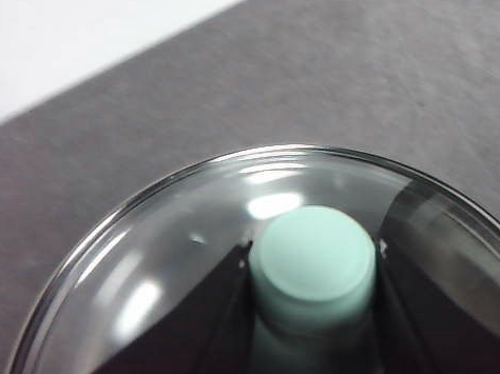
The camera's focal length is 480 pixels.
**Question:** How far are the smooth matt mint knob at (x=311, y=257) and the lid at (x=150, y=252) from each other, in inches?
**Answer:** They're about 3.1 in apart.

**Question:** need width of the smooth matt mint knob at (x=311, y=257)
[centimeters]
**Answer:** I'd put it at 2.5 cm.

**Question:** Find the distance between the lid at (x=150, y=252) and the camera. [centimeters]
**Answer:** Roughly 15.5 cm.

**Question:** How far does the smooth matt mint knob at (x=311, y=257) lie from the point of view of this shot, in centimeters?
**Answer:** 9.9 cm or so.

